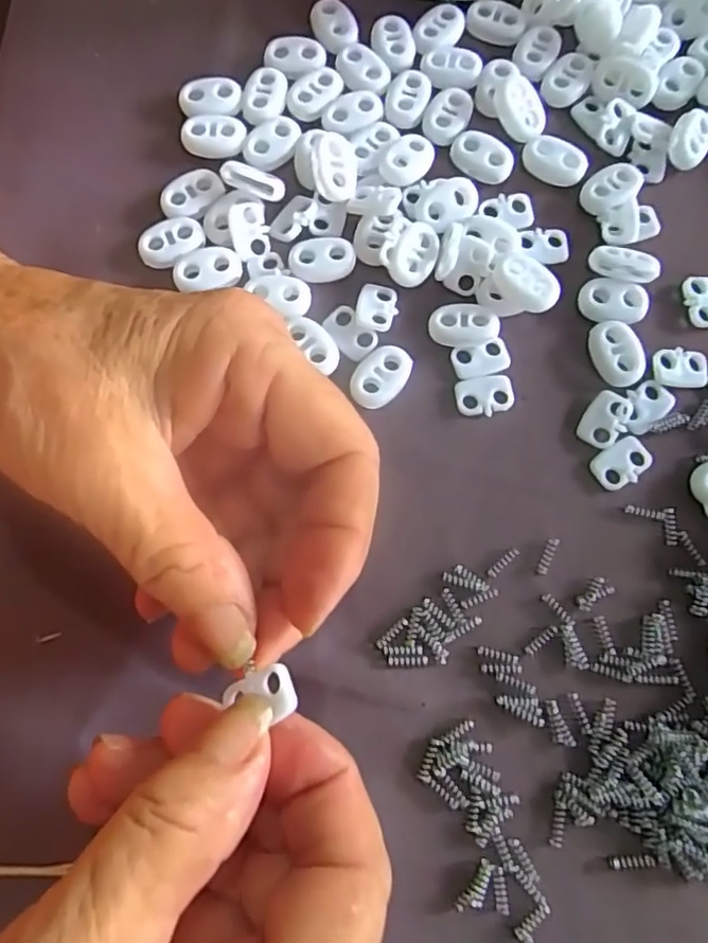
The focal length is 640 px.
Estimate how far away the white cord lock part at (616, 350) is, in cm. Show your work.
Edges: (616, 321), (616, 387)
Actual span ≈ 2.2 cm
Span in the image = 387 - 321 = 66 px
Depth = focal length * actual span / span in the image = 640 * 2.2 / 66 = 21.3 cm
